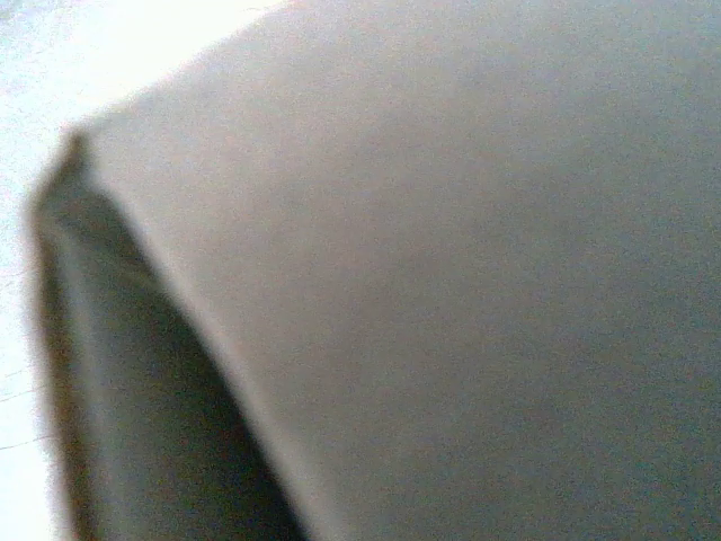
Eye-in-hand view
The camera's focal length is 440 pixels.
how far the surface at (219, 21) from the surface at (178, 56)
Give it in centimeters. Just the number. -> 2.7
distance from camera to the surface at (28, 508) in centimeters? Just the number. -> 19.4
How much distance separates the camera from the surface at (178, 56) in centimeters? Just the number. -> 19.7
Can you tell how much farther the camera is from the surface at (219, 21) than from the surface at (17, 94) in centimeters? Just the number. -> 4.0
